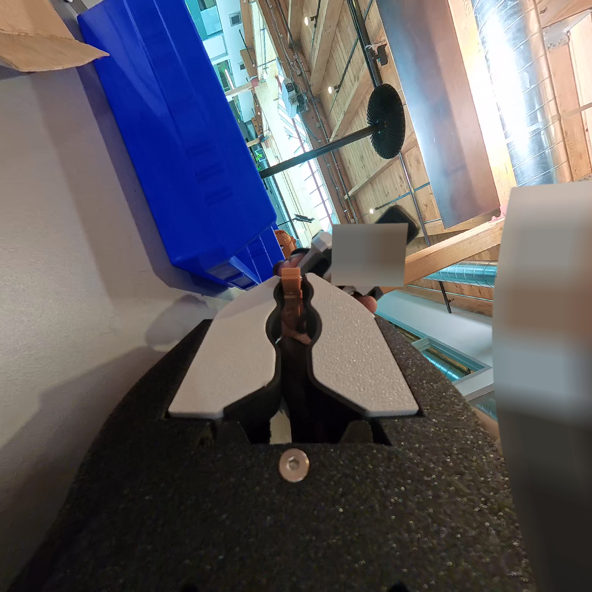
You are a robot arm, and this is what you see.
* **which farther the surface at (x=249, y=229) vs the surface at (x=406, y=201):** The surface at (x=406, y=201)
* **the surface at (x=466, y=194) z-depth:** 2.10 metres
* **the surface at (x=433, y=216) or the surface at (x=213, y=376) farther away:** The surface at (x=433, y=216)
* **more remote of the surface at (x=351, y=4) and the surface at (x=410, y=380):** The surface at (x=351, y=4)
